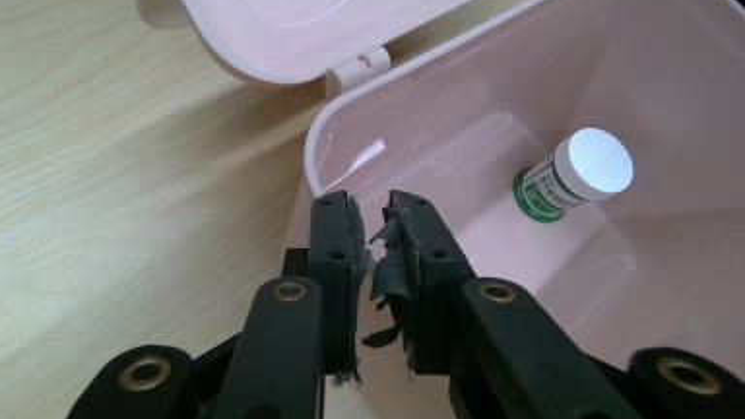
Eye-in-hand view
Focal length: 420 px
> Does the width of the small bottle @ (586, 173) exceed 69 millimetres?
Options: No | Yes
No
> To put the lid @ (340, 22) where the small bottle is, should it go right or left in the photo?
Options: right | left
right
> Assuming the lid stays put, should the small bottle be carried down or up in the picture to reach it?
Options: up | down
up
